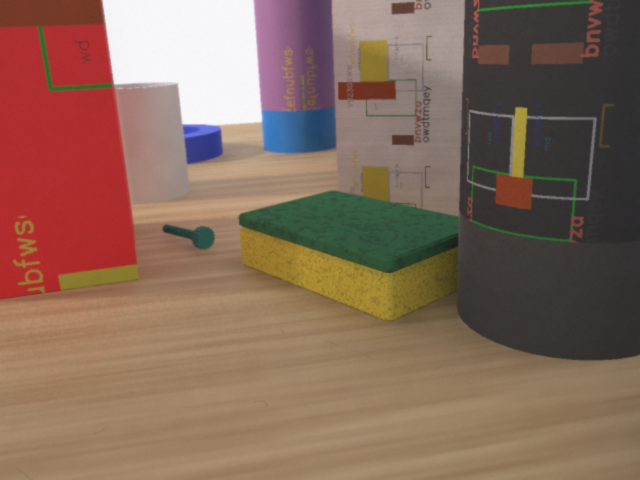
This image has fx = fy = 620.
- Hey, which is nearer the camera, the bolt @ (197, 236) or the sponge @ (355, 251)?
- The sponge
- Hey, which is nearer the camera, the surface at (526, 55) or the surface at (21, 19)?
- The surface at (526, 55)
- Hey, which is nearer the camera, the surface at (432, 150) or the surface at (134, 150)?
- The surface at (432, 150)
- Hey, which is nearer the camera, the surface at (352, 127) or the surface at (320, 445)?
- The surface at (320, 445)
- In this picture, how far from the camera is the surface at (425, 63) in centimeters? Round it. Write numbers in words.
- Thirty-four centimetres
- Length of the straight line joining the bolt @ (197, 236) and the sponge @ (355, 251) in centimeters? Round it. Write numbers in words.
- Eleven centimetres
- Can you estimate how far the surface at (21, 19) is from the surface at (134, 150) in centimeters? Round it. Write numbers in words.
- Seventeen centimetres
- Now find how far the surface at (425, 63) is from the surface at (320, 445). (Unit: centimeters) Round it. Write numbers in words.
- Twenty-four centimetres
